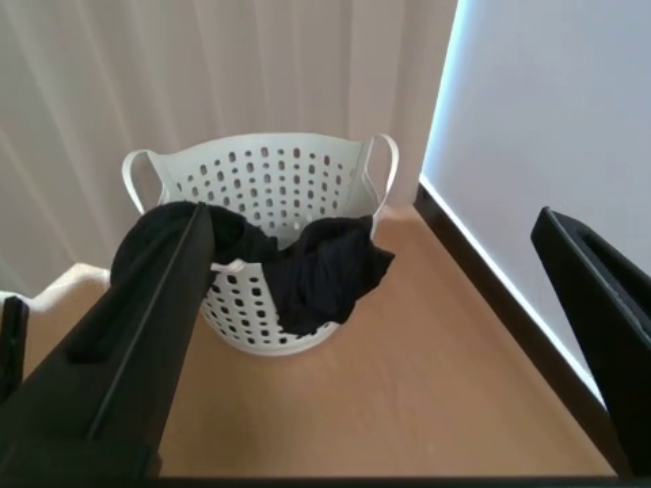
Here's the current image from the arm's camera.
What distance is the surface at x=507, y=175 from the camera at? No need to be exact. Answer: Approx. 86 cm.
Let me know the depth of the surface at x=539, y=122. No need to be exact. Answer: Approx. 75 cm.
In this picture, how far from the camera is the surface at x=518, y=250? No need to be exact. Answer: Approx. 88 cm.
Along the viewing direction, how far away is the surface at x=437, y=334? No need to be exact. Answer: Approx. 96 cm.
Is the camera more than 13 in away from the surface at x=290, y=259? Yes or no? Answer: Yes.
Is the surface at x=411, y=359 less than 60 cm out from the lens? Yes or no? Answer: No.
